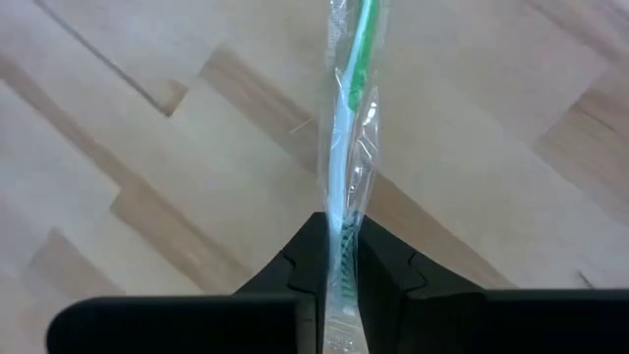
Operator: Note to self: check how much farther the surface at column 375, row 218 is from the camera than the wrapped green toothbrush seen at column 346, row 118. Report lengths in mm. Format: JSON
Robot: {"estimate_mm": 21}
Operator: Along the viewing direction, how far away is the surface at column 77, row 173? Report lengths in mm. Format: JSON
Robot: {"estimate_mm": 164}
Operator: which one closer to camera, the surface at column 241, row 72 or the surface at column 148, row 338? Format: JSON
Robot: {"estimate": "surface at column 148, row 338"}
Operator: Measure how far the surface at column 77, row 173 and the wrapped green toothbrush seen at column 346, row 118 are from each other. Report lengths in mm. Format: JSON
Robot: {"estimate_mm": 143}
Operator: Give the depth of the surface at column 73, row 223 relative to the camera. Report lengths in mm. Format: JSON
Robot: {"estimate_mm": 167}
Operator: What's the distance to the surface at column 290, row 94 from the camera position? Report lengths in mm. Format: JSON
Robot: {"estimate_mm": 139}
